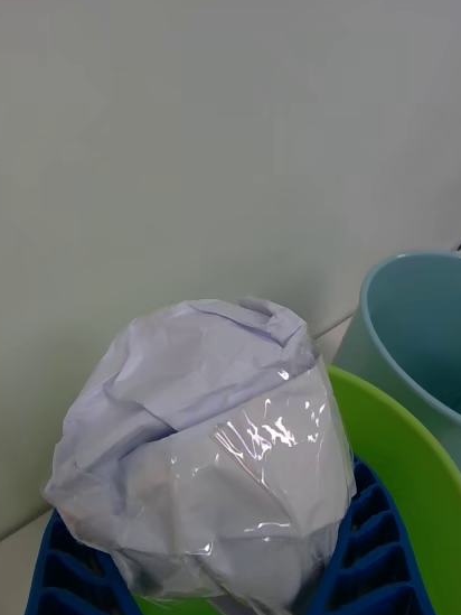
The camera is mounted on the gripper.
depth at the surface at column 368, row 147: 38 cm.
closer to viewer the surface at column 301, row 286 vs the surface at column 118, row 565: The surface at column 118, row 565.
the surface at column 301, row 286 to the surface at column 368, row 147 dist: 15 cm.
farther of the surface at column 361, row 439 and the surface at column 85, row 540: The surface at column 361, row 439.
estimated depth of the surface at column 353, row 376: 23 cm.
